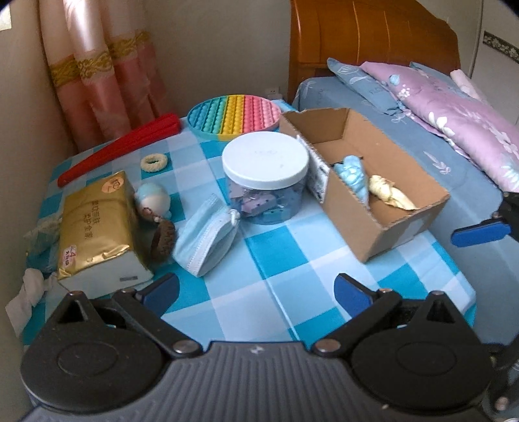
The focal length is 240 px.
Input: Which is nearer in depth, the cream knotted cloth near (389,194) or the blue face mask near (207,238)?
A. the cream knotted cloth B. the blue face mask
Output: B. the blue face mask
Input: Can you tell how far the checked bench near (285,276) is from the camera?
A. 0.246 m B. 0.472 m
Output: A. 0.246 m
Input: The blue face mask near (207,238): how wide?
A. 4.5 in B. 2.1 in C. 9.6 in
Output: B. 2.1 in
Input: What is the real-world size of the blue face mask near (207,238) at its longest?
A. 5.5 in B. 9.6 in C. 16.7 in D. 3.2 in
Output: D. 3.2 in
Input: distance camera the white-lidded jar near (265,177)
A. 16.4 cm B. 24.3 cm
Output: B. 24.3 cm
